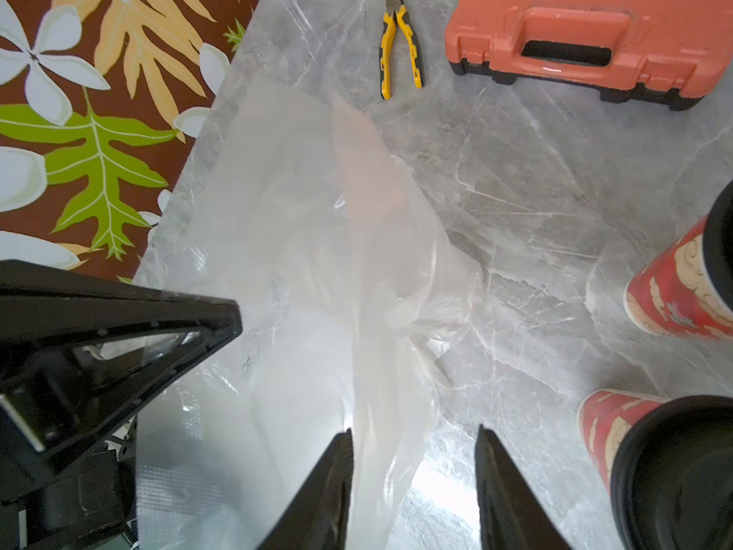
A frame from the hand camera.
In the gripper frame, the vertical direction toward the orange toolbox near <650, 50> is up.
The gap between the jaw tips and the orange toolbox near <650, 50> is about 37.0 cm.
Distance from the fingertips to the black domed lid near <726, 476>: 12.5 cm.
